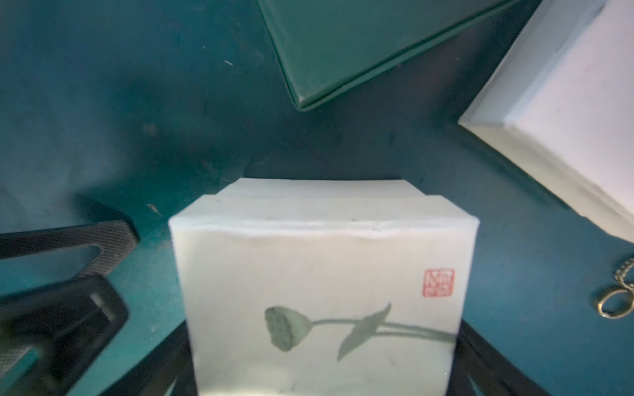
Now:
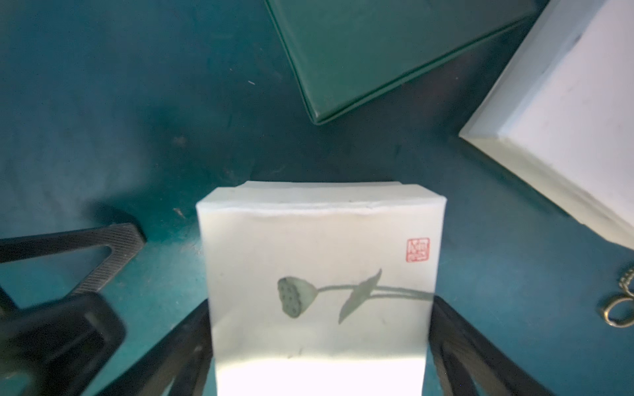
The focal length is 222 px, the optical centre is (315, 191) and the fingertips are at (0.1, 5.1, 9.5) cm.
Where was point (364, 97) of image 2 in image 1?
[354, 78]
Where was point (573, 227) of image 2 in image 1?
[572, 220]
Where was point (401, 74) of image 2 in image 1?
[396, 51]
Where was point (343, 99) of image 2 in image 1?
[330, 81]
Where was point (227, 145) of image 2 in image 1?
[203, 135]
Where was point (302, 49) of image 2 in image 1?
[279, 20]
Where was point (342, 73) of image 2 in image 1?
[327, 50]
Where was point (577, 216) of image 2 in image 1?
[578, 209]
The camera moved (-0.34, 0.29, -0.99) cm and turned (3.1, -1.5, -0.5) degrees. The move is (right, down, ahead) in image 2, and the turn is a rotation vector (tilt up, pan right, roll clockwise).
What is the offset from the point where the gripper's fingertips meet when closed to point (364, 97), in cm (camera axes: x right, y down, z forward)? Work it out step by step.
In image 1: (354, 78)
Lens distortion: small
Without the rotation = (354, 78) rotated by (-3.1, 1.5, 0.5) degrees = (360, 93)
Disparity in x = 360 − 364 = -4 px, too small to triangulate
Depth by eye ≈ 8.4 cm
Right of the camera ≈ 1.8 cm
Down from the camera ≈ -3.3 cm
Offset = (right, down, depth) − fingertips = (1.8, -3.3, 8.4) − (0.1, 5.1, 9.5) = (1.7, -8.4, -1.1) cm
Between the fingers? no
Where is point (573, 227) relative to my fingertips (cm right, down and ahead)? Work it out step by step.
In image 1: (572, 220)
Lens distortion: small
Without the rotation = (572, 220) rotated by (-3.1, 1.5, 0.5) degrees = (588, 236)
Disparity in x = 588 − 573 = 15 px
Pixels from centre = 588 − 315 = 273 px
Depth = (focal length × move right − pixels from centre × move ahead) ÷ disparity = (222 × (-0.34) − 273 × (-0.99)) ÷ 15 = (-75.48 − (-270.27)) ÷ 15 = 194.79 ÷ 15 = 13.0 cm
Right of the camera = (x − centre x) × depth ÷ focal length = (573 − 315) × 13.0 ÷ 222 = 15.1 cm
Down from the camera = (y − centre y) × depth ÷ focal length = (227 − 191) × 13.0 ÷ 222 = 2.1 cm
Offset = (right, down, depth) − fingertips = (15.1, 2.1, 13.0) − (0.1, 5.1, 9.5) = (15.0, -3.0, 3.5) cm
Between the fingers? no
